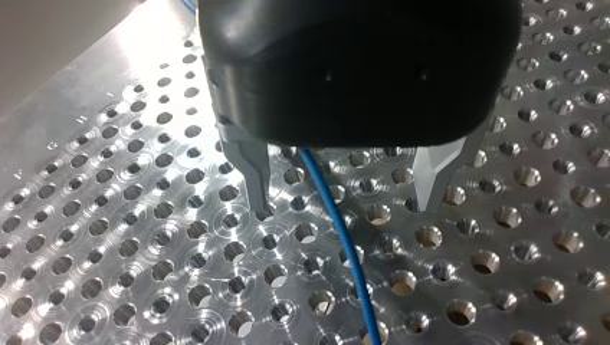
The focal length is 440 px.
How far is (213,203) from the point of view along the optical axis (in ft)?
0.603

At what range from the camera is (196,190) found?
0.622ft

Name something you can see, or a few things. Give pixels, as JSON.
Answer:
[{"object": "cable", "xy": [343, 232]}]

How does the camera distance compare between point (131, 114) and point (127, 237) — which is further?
point (131, 114)

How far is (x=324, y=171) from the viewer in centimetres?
18.3

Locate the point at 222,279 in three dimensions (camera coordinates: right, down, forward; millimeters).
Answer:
(-33, 35, 162)

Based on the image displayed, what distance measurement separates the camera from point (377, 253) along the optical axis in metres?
0.157

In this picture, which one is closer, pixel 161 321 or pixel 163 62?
pixel 161 321

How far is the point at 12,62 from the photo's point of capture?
278 millimetres

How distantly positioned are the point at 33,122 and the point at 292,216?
0.163 metres

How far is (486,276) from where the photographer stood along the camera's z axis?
0.146 metres

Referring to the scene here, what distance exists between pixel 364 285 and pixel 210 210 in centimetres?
7.2

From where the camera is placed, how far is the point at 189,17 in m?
0.269

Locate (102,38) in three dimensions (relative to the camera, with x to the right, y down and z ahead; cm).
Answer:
(-12.9, -9.2, 27.3)

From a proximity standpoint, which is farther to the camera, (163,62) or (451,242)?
(163,62)

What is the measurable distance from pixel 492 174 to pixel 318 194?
0.222 feet

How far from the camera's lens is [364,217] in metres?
0.167

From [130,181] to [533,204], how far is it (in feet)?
0.548
